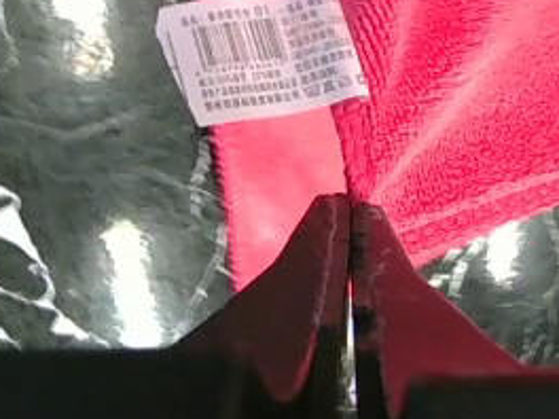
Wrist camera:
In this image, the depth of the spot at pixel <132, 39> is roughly 0.193 meters.
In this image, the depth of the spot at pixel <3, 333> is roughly 0.229 meters.
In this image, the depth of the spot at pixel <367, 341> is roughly 0.085 meters.
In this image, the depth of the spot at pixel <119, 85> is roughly 0.199 meters.
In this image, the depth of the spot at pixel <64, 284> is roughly 0.228 meters.
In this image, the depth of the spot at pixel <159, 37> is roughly 0.193 meters.
